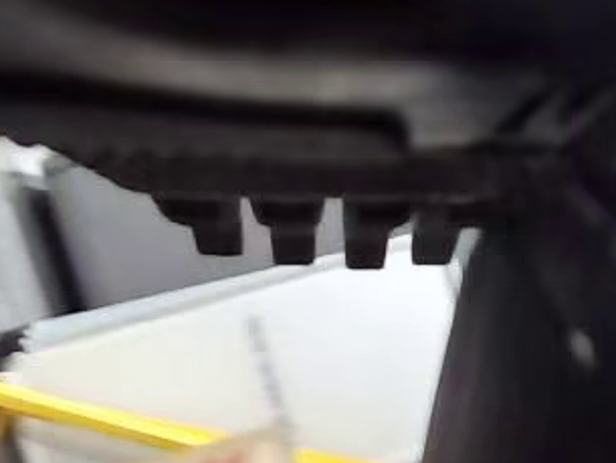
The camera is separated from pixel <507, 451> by 2.2in.
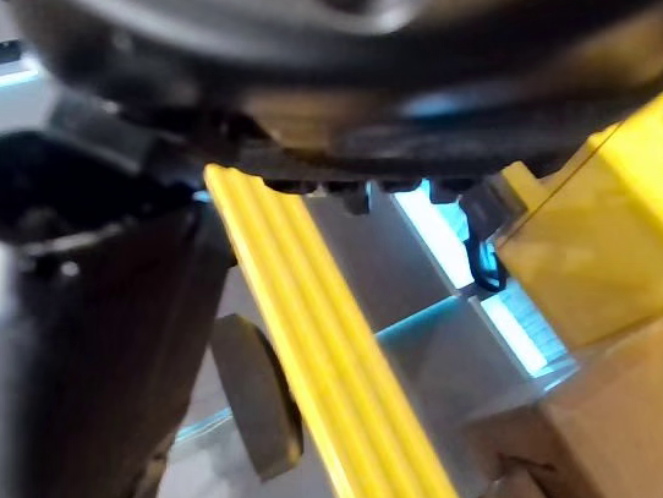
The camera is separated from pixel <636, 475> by 15.2in.
